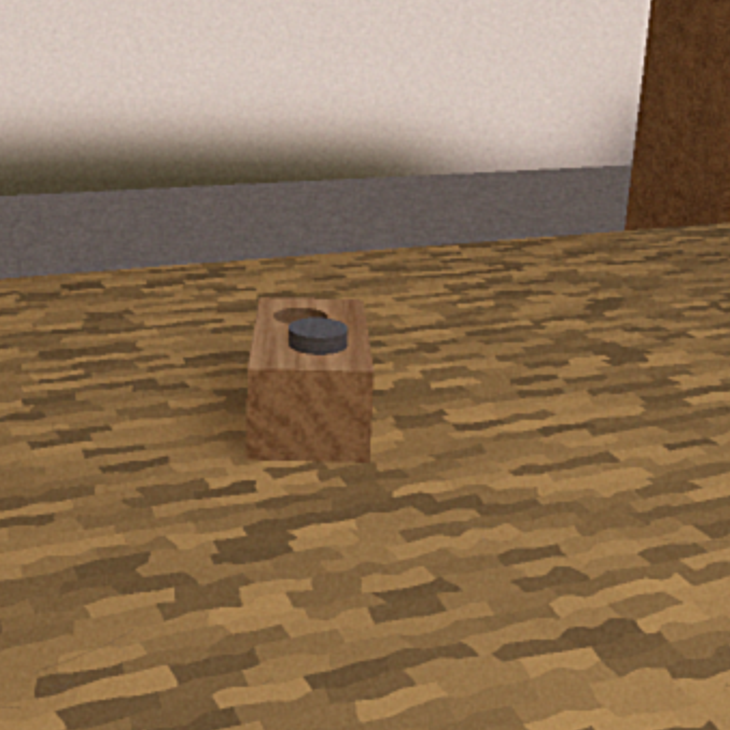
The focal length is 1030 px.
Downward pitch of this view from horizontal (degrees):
21°
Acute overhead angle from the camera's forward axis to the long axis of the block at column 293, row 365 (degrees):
4°
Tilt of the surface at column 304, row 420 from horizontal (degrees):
90°
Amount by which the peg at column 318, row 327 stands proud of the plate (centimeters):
0.8 centimeters
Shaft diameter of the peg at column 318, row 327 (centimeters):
2.8 centimeters
